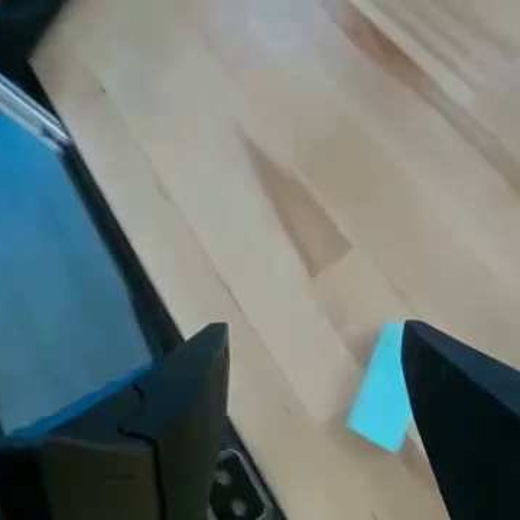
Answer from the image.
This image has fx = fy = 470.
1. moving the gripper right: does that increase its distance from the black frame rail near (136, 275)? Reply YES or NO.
YES
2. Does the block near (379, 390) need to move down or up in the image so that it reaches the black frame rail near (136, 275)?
up
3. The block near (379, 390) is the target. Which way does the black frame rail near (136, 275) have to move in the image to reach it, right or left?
right
